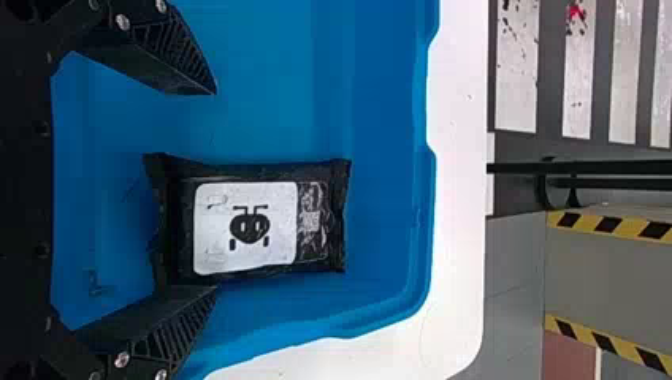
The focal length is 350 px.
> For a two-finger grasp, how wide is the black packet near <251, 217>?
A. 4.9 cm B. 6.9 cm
B
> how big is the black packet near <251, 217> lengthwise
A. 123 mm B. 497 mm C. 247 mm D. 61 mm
A
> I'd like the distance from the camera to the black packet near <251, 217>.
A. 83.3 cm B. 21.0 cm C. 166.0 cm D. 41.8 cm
B
